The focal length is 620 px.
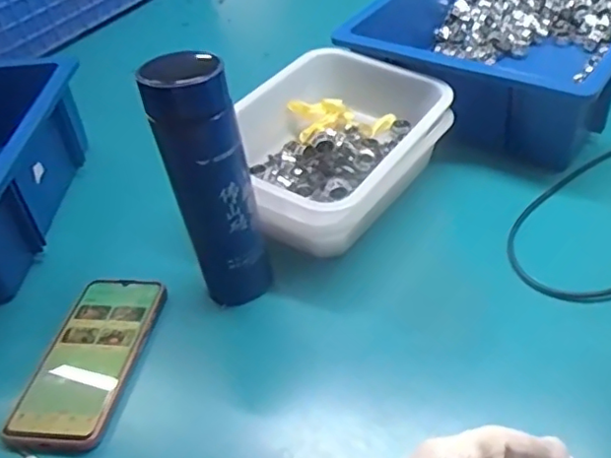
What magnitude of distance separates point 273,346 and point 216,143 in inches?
11.11

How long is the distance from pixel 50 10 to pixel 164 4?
248 mm

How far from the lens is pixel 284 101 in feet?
2.357

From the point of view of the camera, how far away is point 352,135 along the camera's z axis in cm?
69.1

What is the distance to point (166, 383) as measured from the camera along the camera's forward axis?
2.393 ft

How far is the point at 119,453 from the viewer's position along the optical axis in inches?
30.31

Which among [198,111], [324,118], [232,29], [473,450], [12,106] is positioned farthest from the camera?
[232,29]

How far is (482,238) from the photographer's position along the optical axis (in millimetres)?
660

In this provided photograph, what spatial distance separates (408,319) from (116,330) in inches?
11.49

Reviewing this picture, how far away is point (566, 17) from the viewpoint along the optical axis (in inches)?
34.53

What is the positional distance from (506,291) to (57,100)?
21.92 inches

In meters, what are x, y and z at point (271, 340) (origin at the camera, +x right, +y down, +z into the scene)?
(-0.036, 0.121, 0.678)

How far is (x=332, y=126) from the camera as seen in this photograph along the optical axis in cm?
70.9

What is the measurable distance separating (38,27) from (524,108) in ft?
2.834

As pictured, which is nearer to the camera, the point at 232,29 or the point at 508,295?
the point at 508,295

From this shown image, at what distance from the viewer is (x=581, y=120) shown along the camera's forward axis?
0.625m

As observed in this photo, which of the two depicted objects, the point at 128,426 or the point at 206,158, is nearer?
the point at 206,158

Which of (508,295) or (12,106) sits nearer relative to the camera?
(508,295)

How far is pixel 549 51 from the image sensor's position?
0.857m

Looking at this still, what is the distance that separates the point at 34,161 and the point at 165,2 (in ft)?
2.288

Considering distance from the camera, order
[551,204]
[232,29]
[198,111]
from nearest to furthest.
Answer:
[198,111] → [551,204] → [232,29]

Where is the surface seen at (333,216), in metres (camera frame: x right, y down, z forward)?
(0.026, -0.012, 0.568)

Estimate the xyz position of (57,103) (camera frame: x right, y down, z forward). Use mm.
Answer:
(-287, -146, 751)
